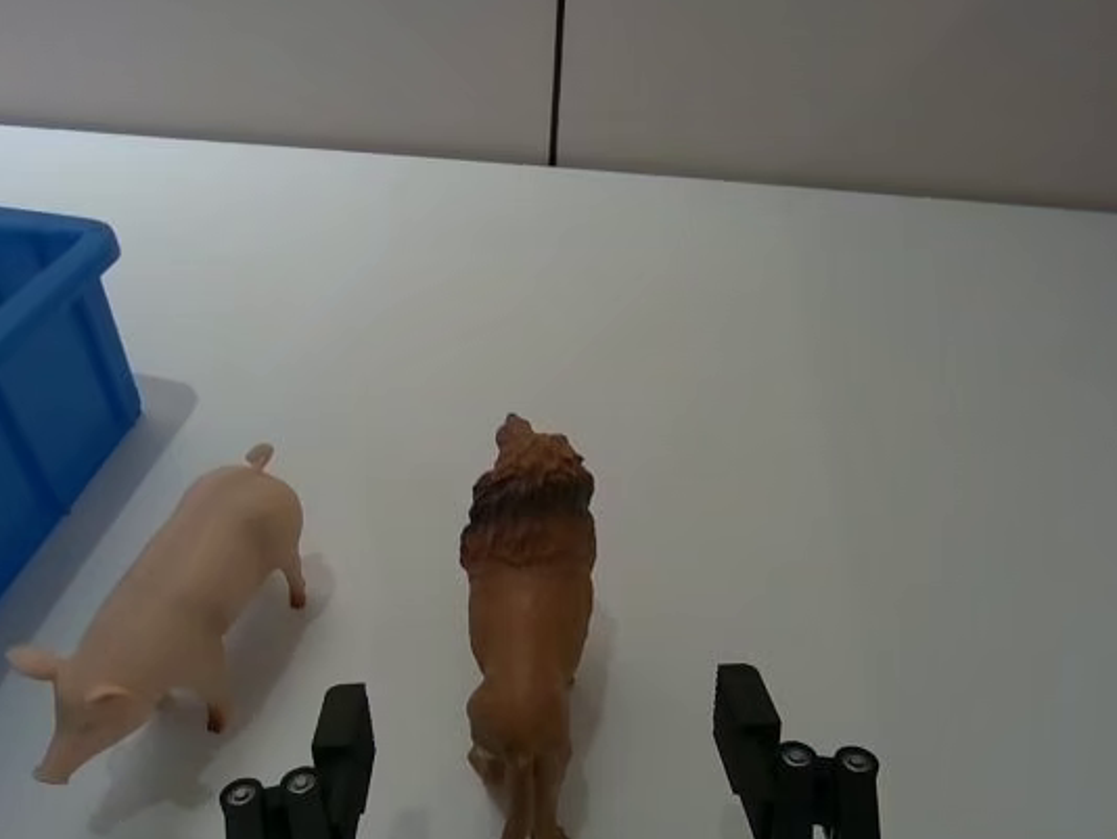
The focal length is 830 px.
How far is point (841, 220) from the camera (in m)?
0.453
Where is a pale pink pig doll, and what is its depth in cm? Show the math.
Position in the image: (153, 639)
Edges: (44, 755), (303, 520)
Size in pixels = sqrt((303 - 44)**2 + (755 - 520)**2) = 350 px
True size ~ 8.4 cm
Distance from the camera = focal length * true size / size in pixels = 830 * 8.4 / 350 = 19.9 cm
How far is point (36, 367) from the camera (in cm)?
24.7
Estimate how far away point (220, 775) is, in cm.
21.1
